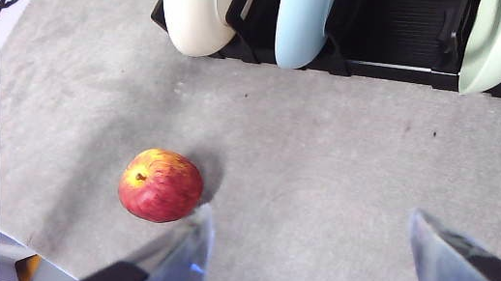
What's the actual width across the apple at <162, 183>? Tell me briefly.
0.07 m
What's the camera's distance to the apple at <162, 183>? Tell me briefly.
Maybe 0.42 m.
